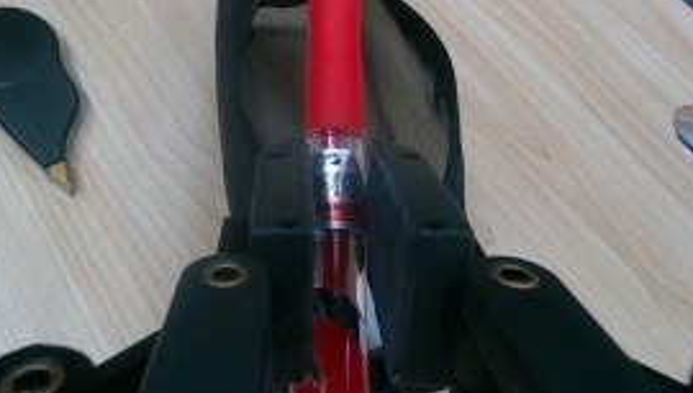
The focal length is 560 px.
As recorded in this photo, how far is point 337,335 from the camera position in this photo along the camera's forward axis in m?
0.094

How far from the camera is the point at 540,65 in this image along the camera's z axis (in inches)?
13.30

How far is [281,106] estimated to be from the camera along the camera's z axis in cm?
27.6

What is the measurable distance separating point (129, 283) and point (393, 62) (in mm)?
141

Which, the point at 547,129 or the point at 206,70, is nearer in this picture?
the point at 206,70

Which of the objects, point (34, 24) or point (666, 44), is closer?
point (34, 24)

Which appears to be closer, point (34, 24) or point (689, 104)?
point (34, 24)

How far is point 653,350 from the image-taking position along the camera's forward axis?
0.268 metres

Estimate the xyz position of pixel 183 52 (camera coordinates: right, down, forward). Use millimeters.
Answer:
(-85, -75, 279)

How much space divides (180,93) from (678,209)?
0.263 meters

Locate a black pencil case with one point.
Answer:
[252, 75]

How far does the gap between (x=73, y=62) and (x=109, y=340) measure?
13.9cm

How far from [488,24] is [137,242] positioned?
0.243 meters

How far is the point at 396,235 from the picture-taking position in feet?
0.273

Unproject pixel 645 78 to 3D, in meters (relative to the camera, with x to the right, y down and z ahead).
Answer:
(0.178, -0.072, 0.354)

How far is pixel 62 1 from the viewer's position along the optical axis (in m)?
0.276

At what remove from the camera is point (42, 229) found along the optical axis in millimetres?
221

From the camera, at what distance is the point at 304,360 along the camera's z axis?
8.2cm
